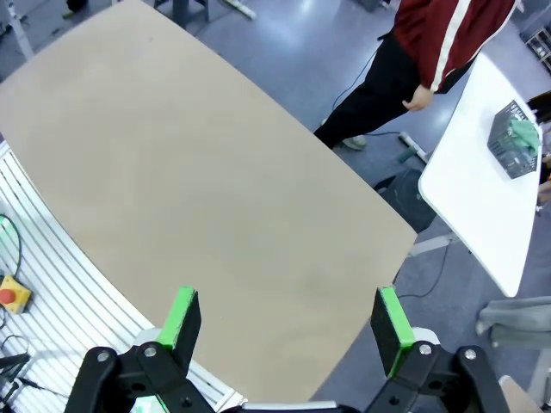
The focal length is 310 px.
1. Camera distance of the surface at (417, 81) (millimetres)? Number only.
975
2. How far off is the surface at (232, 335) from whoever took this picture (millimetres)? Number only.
612
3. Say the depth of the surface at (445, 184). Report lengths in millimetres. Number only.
903
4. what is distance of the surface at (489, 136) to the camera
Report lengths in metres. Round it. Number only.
1.07
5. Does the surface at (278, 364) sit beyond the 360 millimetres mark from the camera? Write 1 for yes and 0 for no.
1
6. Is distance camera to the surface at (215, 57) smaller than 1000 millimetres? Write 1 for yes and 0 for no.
1
